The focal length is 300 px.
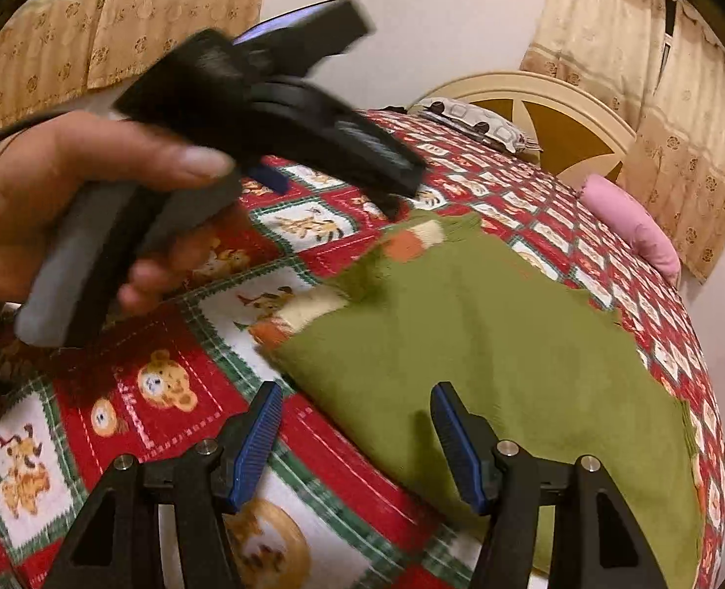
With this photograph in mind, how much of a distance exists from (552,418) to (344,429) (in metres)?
0.126

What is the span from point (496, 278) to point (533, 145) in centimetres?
149.8

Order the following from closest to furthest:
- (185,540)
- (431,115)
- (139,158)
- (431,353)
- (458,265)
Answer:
(185,540)
(139,158)
(431,353)
(458,265)
(431,115)

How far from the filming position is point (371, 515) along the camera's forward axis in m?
0.099

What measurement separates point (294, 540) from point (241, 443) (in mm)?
52

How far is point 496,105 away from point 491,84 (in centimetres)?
14.3

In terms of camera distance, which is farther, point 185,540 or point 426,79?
point 426,79

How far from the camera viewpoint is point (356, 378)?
0.135m

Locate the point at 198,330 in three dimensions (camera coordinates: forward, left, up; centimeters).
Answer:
(14.6, 8.9, -1.9)

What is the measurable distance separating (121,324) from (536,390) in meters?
0.250

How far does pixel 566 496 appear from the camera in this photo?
0.177ft

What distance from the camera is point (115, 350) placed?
117 millimetres

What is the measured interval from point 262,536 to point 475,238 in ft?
0.931

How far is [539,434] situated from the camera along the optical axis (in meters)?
0.136

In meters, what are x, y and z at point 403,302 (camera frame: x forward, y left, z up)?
(0.179, -0.025, -0.004)

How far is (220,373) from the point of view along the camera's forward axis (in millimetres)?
131

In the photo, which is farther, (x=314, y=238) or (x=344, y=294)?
(x=314, y=238)

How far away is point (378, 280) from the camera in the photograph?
18.4cm

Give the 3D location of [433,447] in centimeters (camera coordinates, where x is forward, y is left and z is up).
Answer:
(12.0, -3.2, -6.8)

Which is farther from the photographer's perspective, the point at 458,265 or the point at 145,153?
the point at 458,265

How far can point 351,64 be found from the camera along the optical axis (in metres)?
1.733

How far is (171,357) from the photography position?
128mm

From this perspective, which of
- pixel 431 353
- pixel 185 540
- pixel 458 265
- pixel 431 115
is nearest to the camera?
pixel 185 540
